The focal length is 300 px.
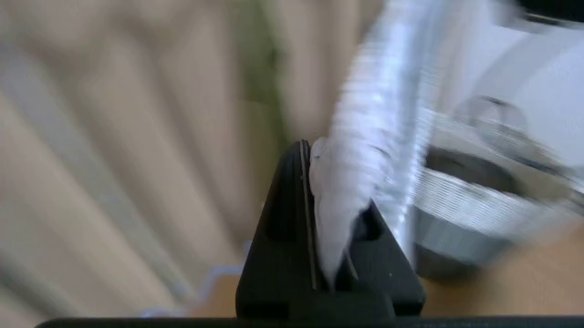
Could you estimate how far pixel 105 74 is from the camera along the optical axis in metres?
0.540

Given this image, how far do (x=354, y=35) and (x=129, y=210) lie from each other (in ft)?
2.398

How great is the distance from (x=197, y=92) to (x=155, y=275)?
544mm

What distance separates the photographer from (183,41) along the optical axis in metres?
0.587

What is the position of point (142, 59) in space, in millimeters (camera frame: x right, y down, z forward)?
(-274, -197, 556)

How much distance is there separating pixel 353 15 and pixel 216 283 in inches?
38.62

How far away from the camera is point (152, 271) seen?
2.727ft

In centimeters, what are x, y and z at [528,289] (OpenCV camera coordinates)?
(77.6, 40.7, 94.3)

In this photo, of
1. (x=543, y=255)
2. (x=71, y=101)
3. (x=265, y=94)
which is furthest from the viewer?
(x=543, y=255)

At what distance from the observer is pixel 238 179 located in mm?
852

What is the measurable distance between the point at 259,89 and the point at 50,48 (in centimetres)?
40.5

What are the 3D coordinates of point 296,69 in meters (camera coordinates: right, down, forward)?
(0.020, -0.242, 0.761)

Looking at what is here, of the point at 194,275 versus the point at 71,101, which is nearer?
the point at 71,101

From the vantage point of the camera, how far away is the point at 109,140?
60.3cm

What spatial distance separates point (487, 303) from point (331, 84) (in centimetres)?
84.5

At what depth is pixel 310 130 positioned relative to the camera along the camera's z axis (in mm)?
899

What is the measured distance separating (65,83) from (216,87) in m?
0.279

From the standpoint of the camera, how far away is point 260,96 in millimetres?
742

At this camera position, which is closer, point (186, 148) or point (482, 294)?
point (186, 148)

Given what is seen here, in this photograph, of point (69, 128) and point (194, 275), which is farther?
point (194, 275)

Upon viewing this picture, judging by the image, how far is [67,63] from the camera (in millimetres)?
505

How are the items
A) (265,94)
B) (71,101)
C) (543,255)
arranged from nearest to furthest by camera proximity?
(71,101) < (265,94) < (543,255)

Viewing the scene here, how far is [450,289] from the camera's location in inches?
38.30
